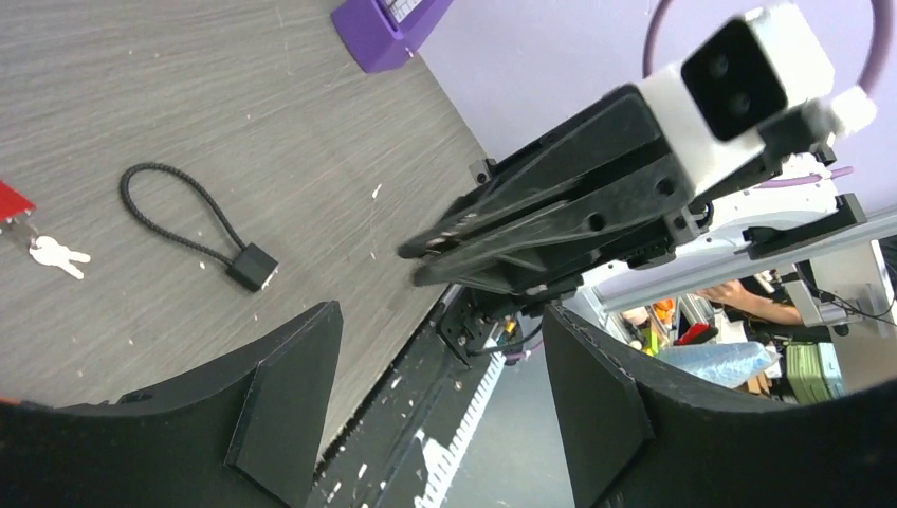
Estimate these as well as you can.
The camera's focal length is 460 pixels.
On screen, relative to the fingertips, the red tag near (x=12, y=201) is higher.
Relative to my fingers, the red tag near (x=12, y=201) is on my left.
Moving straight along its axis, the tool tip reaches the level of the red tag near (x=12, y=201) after 13 cm.
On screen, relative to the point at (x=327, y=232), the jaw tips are lower.
